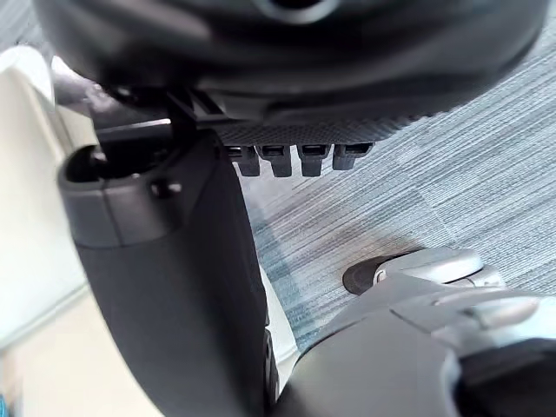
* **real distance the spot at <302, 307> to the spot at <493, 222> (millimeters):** 419
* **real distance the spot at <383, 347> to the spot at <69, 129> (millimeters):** 415
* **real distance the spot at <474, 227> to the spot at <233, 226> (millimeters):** 591
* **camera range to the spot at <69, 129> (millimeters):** 326
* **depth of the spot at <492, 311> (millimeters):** 71
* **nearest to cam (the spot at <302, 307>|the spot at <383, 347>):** spot at <383, 347>
